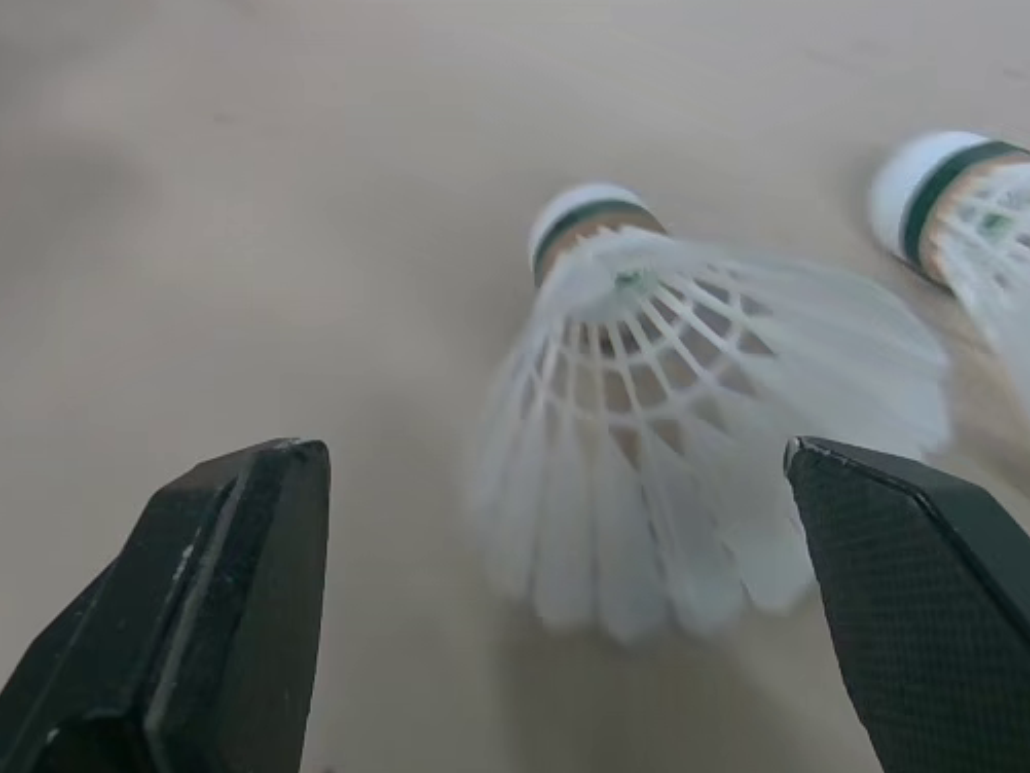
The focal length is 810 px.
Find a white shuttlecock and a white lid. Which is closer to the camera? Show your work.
White shuttlecock: pixel (630, 500), depth ≈ 13.1 cm
White lid: pixel (922, 155), depth ≈ 15.7 cm
Comparison: 13.1 < 15.7
Closer: white shuttlecock
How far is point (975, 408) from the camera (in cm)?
13.8
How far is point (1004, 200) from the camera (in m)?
0.14
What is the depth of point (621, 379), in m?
0.14
